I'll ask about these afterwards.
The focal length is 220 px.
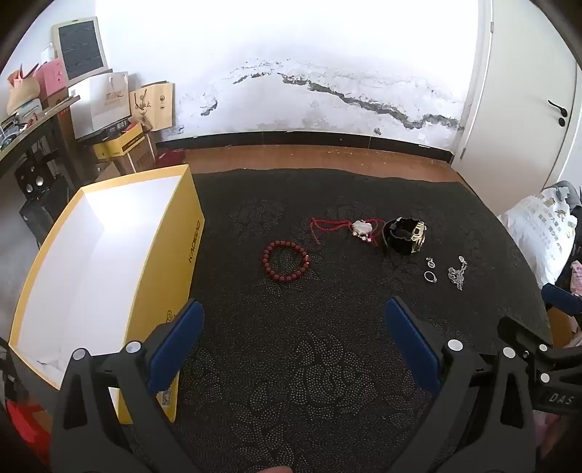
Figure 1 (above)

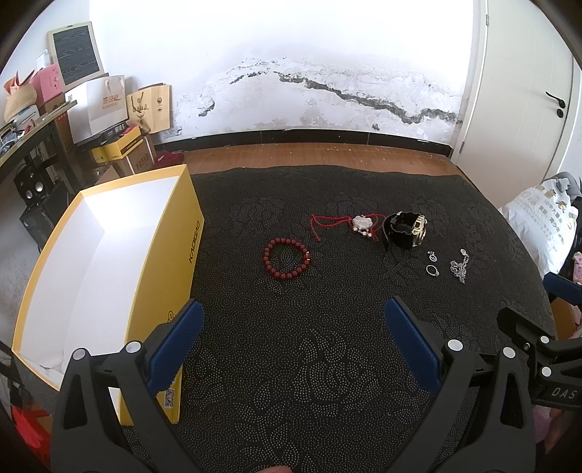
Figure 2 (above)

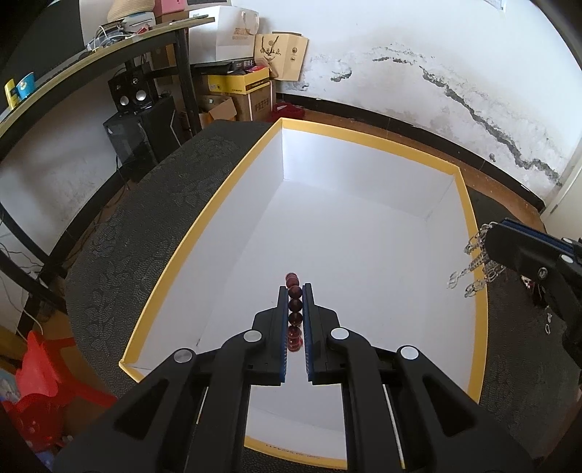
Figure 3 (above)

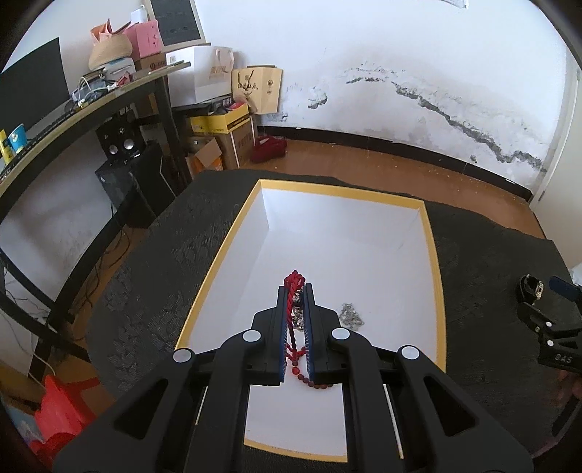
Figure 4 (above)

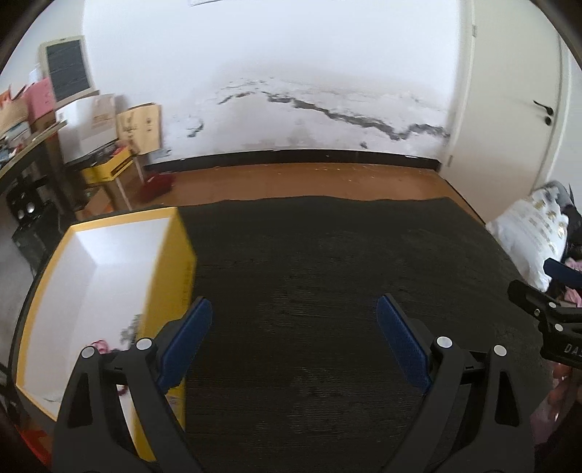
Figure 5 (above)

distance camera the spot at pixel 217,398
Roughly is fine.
199 millimetres

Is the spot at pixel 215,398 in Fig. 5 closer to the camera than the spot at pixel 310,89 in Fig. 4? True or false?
true

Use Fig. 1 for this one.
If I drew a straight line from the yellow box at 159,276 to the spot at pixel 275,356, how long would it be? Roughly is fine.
147 millimetres

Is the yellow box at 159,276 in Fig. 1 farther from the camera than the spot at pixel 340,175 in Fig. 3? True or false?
false

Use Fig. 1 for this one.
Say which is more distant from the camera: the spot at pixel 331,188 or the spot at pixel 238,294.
the spot at pixel 331,188

